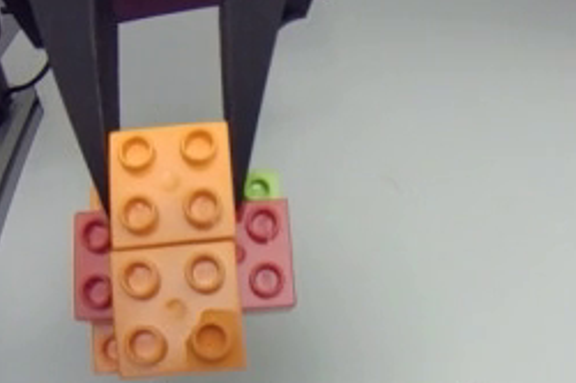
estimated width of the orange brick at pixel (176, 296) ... 3 cm
